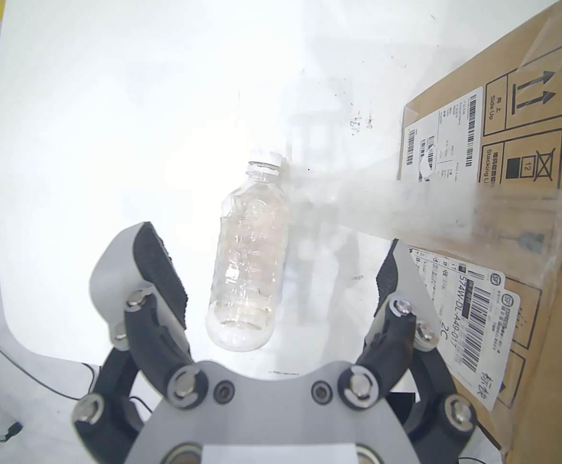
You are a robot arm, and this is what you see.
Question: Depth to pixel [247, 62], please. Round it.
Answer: Maybe 22 centimeters.

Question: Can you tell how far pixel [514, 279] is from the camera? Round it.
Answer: Around 12 centimeters.

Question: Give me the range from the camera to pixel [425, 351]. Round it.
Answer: Close to 8 centimeters.

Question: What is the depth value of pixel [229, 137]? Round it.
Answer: Roughly 23 centimeters.

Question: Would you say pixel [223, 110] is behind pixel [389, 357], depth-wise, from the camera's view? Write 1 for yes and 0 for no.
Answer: 1

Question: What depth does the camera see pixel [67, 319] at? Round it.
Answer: About 26 centimeters.

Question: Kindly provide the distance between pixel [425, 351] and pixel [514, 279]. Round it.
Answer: The distance is about 8 centimeters.

